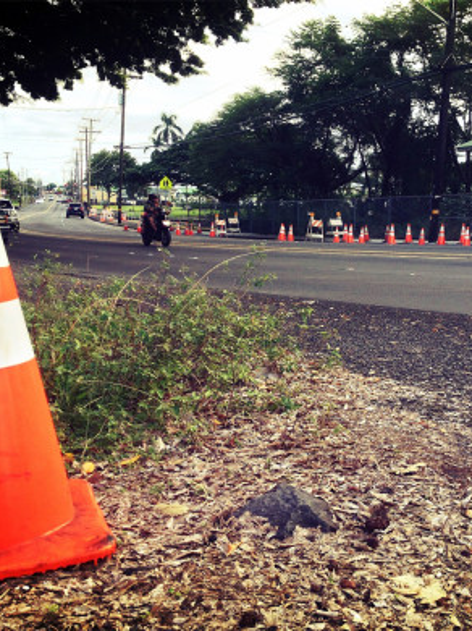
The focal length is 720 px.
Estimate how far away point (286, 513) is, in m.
2.29
